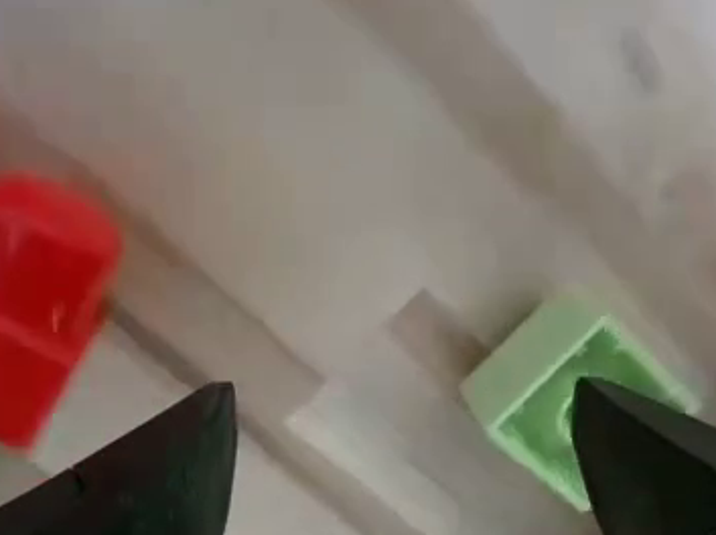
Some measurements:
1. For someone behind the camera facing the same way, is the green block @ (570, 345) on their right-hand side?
yes
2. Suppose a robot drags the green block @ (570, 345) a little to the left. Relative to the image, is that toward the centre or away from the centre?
toward the centre
